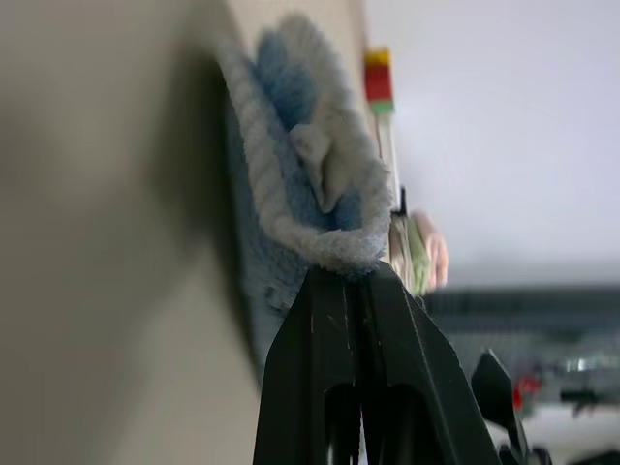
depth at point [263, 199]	90 mm
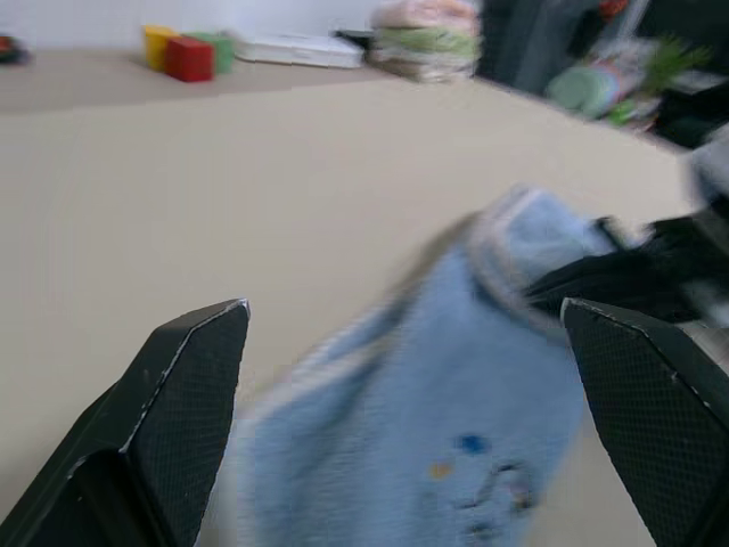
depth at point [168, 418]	65 mm
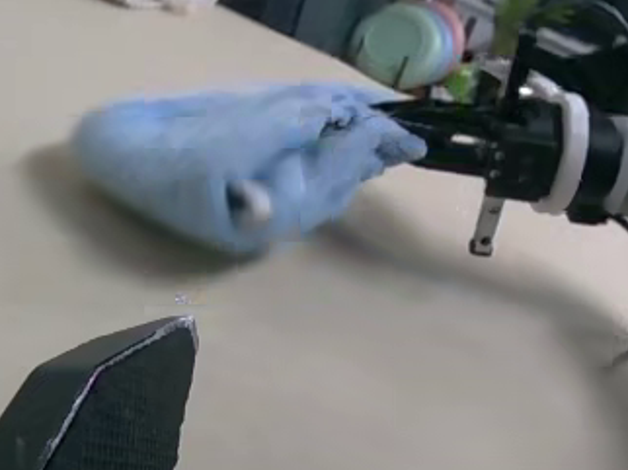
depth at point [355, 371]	305 mm
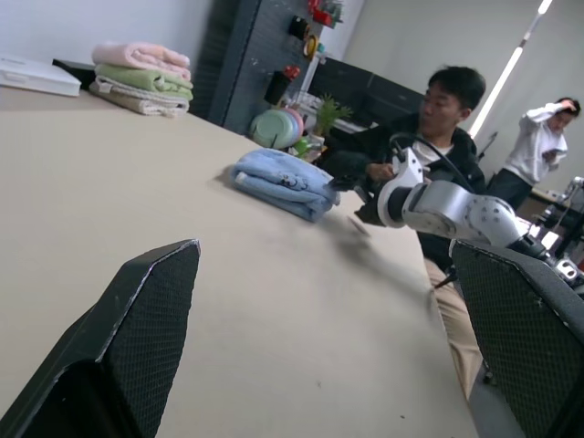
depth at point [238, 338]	239 mm
